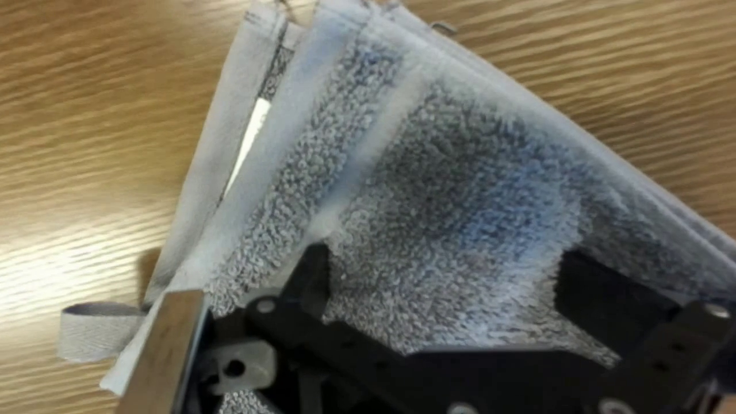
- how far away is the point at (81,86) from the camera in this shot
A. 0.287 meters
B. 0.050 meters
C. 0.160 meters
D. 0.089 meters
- C. 0.160 meters
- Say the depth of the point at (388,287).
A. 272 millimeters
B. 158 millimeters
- B. 158 millimeters
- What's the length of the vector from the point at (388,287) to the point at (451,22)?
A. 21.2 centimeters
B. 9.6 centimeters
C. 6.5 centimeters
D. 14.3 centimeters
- B. 9.6 centimeters
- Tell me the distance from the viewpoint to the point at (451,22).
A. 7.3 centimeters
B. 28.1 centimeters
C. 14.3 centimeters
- C. 14.3 centimeters
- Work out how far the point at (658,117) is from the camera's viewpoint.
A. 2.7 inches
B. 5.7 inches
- B. 5.7 inches
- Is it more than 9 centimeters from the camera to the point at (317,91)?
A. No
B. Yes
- B. Yes
